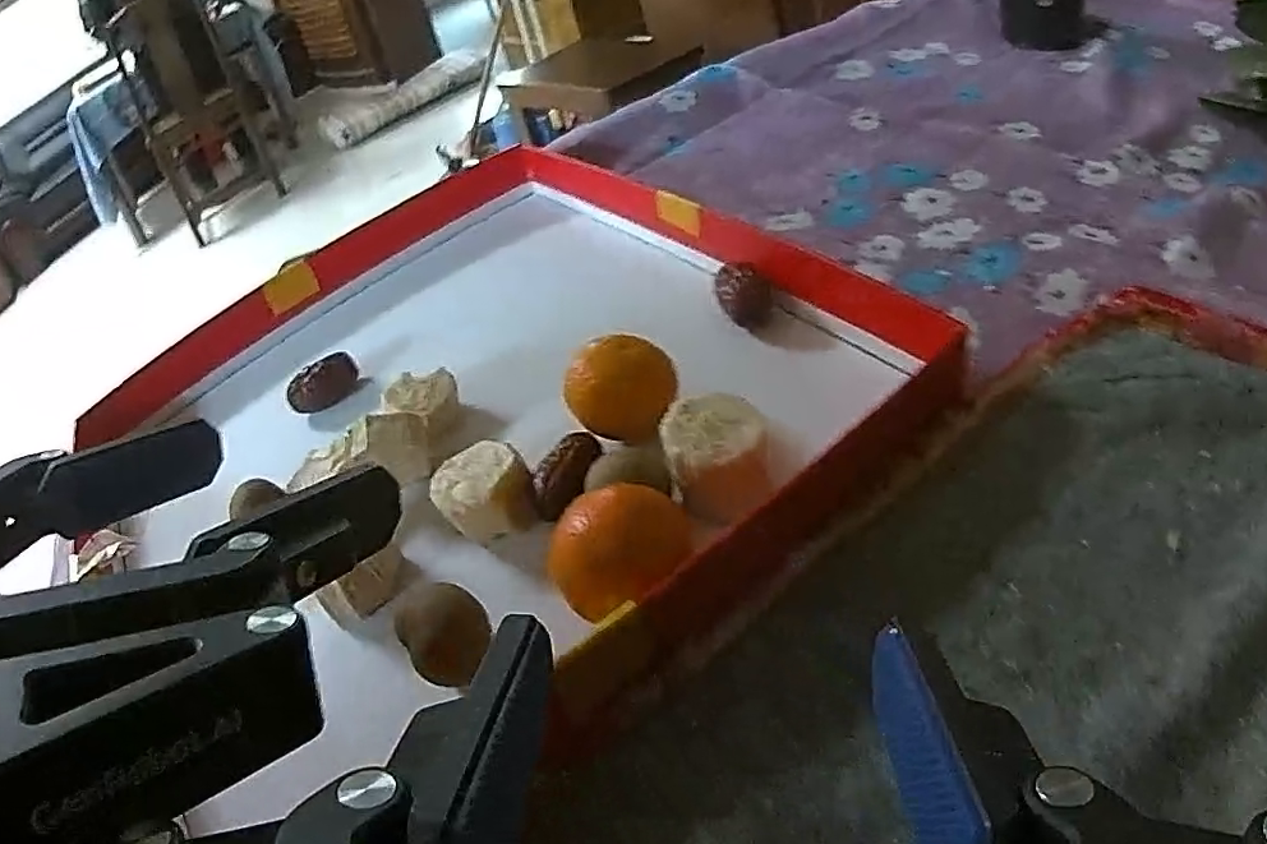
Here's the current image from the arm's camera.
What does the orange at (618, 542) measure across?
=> About 3.3 cm.
